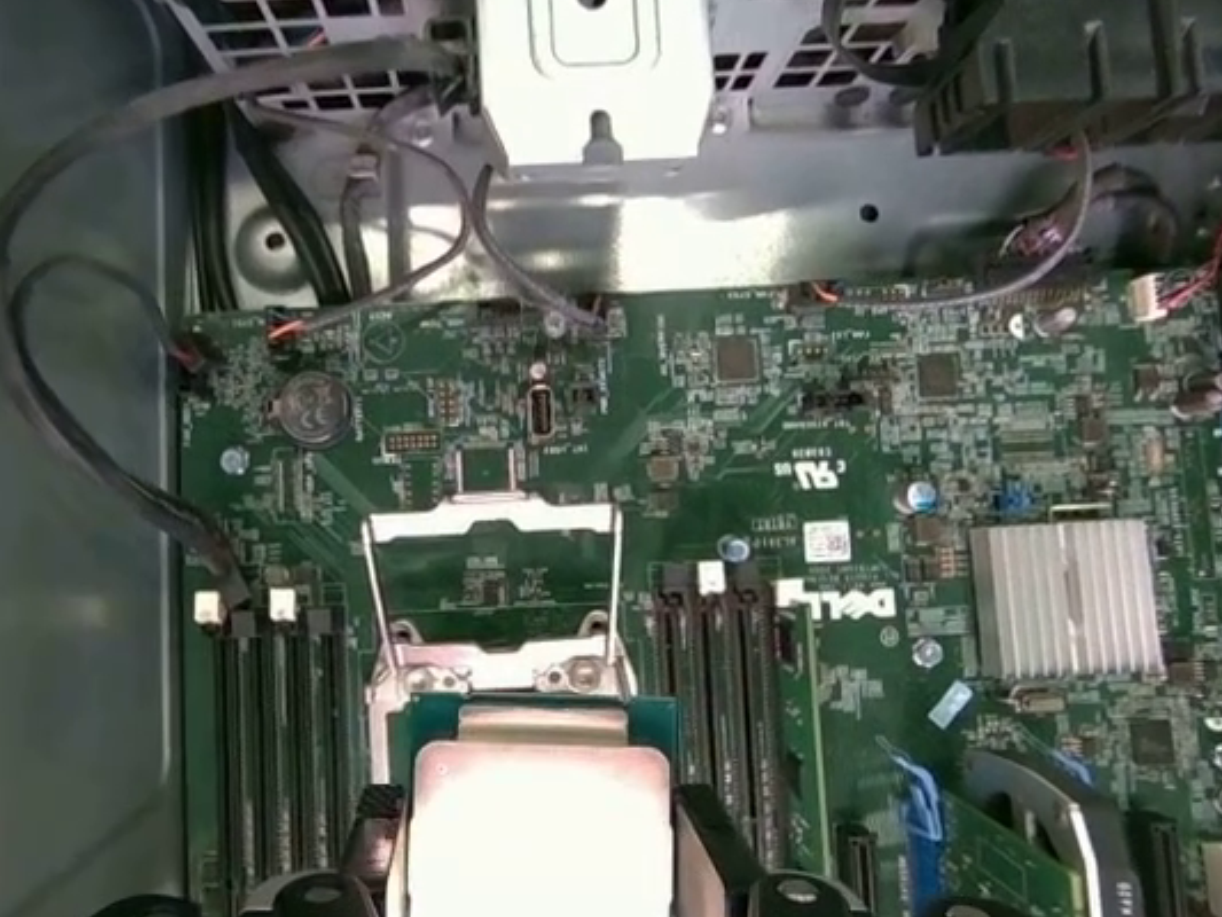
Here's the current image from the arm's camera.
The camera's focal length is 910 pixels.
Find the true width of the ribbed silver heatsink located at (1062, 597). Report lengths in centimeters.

Maybe 4.6 cm.

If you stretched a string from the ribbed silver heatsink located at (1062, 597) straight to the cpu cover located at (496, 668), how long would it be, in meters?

Looks like 0.156 m.

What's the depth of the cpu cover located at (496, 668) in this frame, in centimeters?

Approximately 24.8 cm.

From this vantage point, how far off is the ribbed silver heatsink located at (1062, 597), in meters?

Its depth is about 0.245 m.

